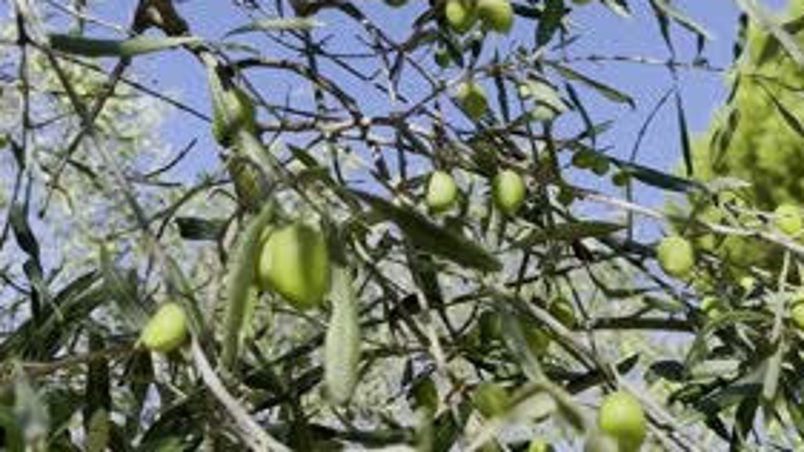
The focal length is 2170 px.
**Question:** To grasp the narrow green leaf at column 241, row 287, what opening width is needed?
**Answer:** 0.9 cm

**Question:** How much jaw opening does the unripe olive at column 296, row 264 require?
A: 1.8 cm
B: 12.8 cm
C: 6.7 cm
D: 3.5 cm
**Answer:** A: 1.8 cm

